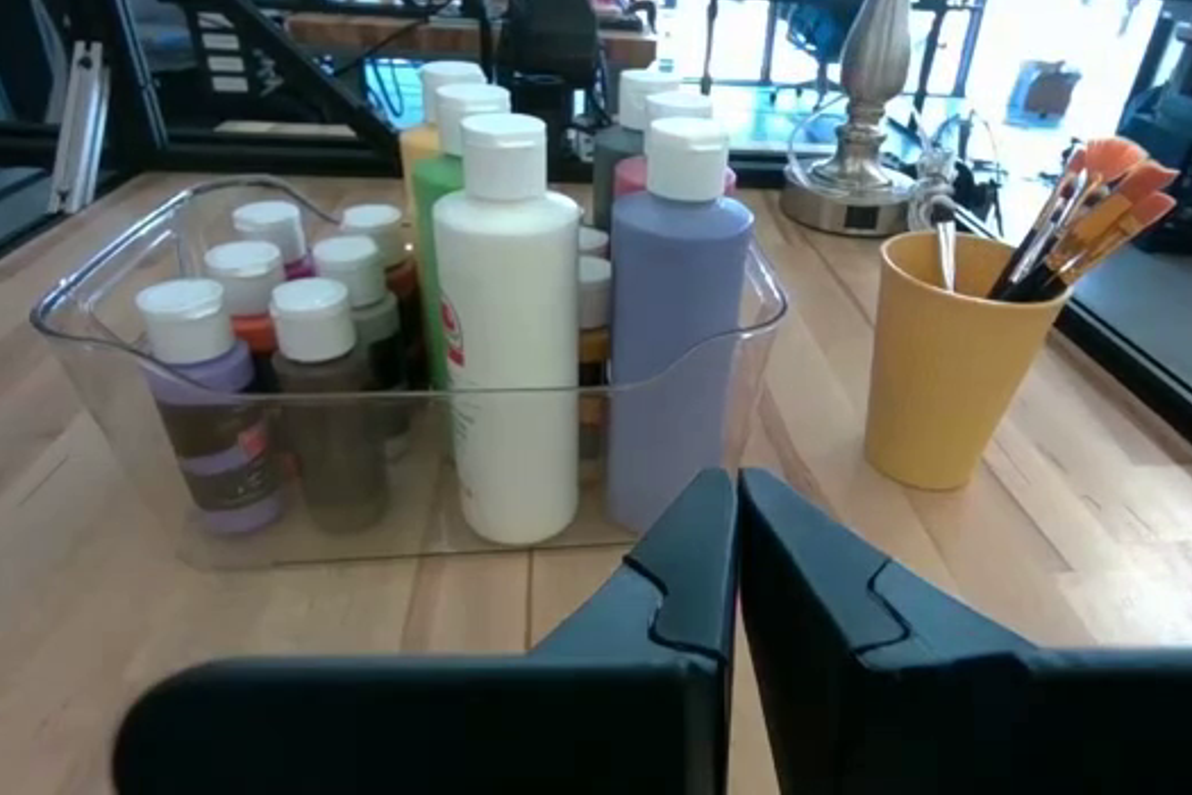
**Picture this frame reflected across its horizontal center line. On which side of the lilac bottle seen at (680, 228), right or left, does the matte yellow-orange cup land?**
right

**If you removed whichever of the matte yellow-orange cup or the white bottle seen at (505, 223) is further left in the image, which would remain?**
the matte yellow-orange cup

